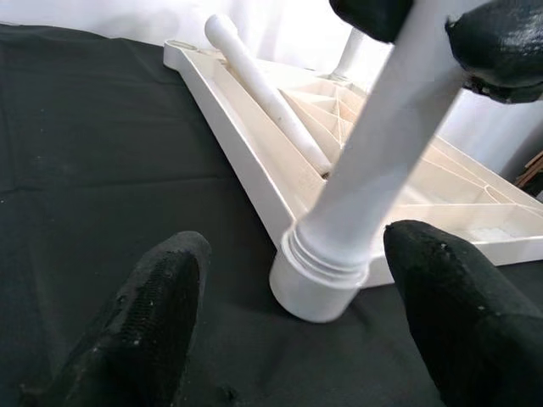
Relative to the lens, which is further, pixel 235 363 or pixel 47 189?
pixel 47 189

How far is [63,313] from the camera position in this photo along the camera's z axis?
0.591ft

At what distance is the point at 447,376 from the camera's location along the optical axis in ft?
0.22

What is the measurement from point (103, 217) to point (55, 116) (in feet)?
0.54

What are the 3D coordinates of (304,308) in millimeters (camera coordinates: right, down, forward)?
(19, 64, 213)

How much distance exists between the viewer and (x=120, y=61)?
1.669 feet

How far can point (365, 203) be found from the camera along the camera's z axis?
7.03 inches

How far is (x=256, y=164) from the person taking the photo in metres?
0.28

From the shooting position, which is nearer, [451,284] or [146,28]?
[451,284]

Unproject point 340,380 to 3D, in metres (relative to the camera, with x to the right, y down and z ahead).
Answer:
(0.037, 0.099, 0.194)

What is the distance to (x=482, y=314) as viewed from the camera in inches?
2.37

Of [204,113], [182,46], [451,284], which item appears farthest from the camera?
[182,46]

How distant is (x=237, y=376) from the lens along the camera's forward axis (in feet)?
0.58

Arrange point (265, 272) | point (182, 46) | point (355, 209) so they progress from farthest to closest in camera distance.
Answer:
point (182, 46) → point (265, 272) → point (355, 209)

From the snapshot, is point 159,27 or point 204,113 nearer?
point 204,113

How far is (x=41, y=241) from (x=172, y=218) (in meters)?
0.08

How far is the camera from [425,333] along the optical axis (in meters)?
0.07

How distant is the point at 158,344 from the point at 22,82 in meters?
0.44

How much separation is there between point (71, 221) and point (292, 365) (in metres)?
0.17

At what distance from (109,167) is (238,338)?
0.19 m

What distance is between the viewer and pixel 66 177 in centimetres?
27.0

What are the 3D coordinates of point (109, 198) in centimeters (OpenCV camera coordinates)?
(-12.6, -0.4, 26.3)

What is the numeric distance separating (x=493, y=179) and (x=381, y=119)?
360 mm
